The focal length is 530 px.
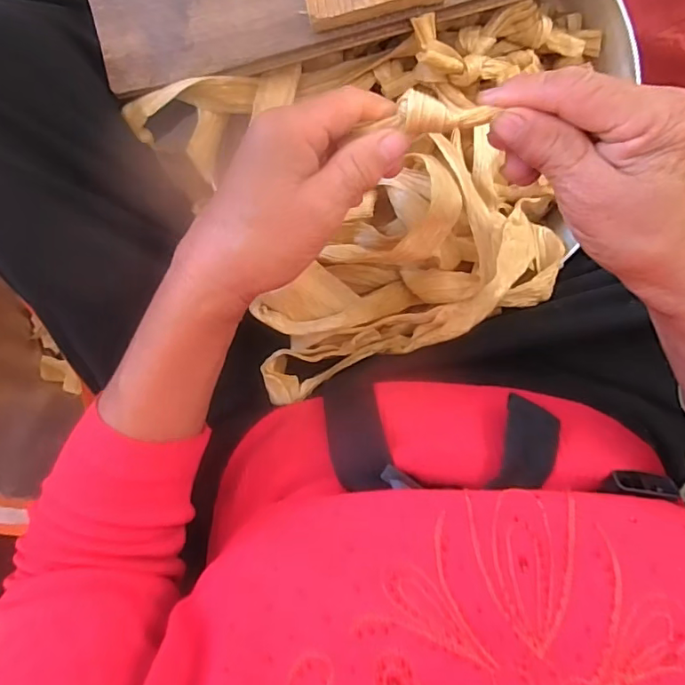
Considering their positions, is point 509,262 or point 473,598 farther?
point 509,262

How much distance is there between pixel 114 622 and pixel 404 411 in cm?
17.1

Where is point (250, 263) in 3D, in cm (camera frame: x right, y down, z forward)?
(-4.1, -3.7, 22.9)

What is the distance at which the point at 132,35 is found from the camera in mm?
319

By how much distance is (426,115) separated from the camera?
9.16 inches

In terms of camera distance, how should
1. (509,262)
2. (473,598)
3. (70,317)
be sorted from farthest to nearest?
(509,262) > (70,317) > (473,598)

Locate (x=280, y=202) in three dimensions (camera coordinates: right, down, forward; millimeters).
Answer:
(-27, -63, 221)

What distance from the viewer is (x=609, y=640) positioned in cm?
22.0

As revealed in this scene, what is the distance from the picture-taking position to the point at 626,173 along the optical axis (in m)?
0.220

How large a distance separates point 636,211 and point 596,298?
0.128m

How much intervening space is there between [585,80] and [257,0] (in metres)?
0.223

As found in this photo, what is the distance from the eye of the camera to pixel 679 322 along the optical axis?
0.841 ft

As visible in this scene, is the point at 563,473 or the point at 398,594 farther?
the point at 563,473

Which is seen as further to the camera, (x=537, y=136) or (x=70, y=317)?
(x=70, y=317)

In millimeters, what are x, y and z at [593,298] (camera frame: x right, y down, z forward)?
(157, -32, 342)

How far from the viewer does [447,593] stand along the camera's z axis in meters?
0.238

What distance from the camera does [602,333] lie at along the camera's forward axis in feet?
1.149

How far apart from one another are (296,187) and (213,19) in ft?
0.619

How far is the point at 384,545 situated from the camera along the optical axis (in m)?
0.251

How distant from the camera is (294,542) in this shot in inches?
10.23

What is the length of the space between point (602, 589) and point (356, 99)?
0.746 ft

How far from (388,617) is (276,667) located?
0.046 meters

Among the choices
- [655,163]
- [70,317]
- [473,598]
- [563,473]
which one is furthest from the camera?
[70,317]
